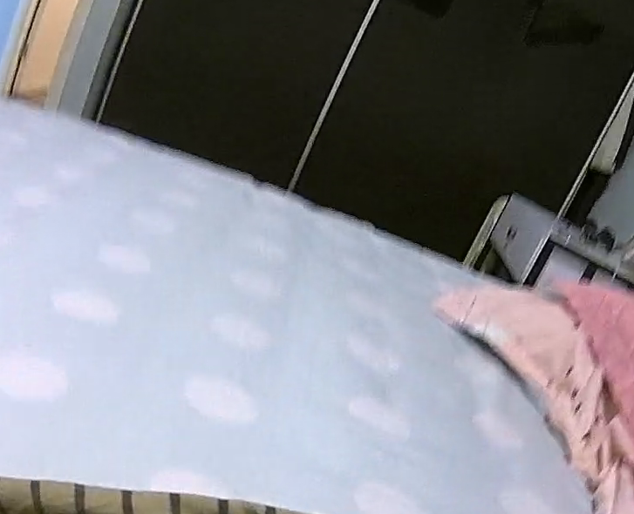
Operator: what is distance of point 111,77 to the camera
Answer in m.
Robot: I'd say 2.125 m.
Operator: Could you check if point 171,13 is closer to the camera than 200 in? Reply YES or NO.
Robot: YES
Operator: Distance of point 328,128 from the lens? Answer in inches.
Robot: It's roughly 84.5 in from the lens.
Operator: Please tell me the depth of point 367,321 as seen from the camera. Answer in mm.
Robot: Roughly 852 mm.
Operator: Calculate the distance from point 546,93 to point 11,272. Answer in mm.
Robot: Straight line: 1899 mm.
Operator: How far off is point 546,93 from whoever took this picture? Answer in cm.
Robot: Estimated at 207.9 cm.
